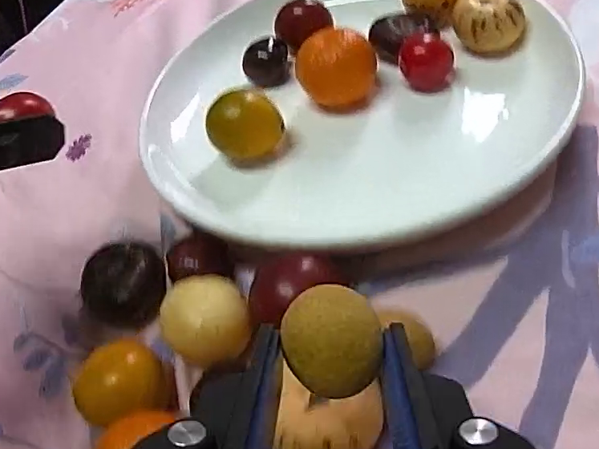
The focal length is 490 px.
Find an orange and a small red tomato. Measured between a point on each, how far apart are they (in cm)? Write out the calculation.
Orange: pixel (338, 58), depth ≈ 25.8 cm
Small red tomato: pixel (427, 58), depth ≈ 26.0 cm
Difference across the image ≈ 4.9 cm
Depth difference = 26.0 − 25.8 = 0.2 cm
Straight-line distance = √(difference across the image² + depth difference²) = √(4.9² + 0.2²) = 4.9 cm
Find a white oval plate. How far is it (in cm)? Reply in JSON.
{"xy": [405, 167], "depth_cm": 24.4}
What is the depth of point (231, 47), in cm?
33.3
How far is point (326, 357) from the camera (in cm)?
11.1
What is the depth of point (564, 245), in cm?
20.3
